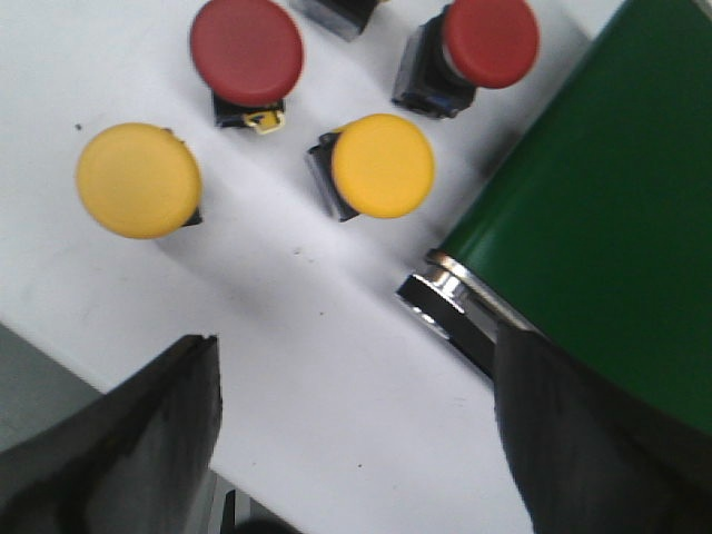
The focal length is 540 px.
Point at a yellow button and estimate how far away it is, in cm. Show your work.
Position in the image: (139, 186)
Edges: (138, 124), (138, 237)
Size in pixels = 237 - 124 = 113 px
True size ≈ 3.7 cm
Depth = focal length * true size / size in pixels = 540 * 3.7 / 113 = 17.7 cm
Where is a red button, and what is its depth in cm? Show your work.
Position in the image: (246, 41)
Edges: (191, 53), (302, 53)
Size in pixels = 302 - 191 = 111 px
True size ≈ 3.7 cm
Depth = focal length * true size / size in pixels = 540 * 3.7 / 111 = 18.0 cm
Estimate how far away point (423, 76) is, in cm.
23.9
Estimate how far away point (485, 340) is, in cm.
22.2
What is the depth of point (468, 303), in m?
0.214
